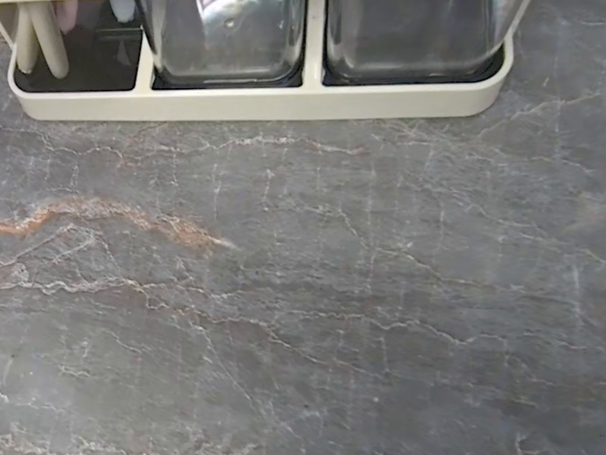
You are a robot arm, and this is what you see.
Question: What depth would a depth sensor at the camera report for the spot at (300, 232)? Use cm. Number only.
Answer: 27

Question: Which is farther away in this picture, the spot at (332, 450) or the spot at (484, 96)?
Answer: spot at (484, 96)

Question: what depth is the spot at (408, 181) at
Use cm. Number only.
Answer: 28

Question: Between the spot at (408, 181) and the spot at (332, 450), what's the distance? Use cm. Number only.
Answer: 11

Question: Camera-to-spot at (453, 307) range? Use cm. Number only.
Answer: 26

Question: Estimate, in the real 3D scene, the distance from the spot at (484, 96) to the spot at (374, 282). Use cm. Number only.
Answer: 9

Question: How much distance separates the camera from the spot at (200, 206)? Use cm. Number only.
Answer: 27

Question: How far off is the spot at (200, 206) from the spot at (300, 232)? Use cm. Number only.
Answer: 5

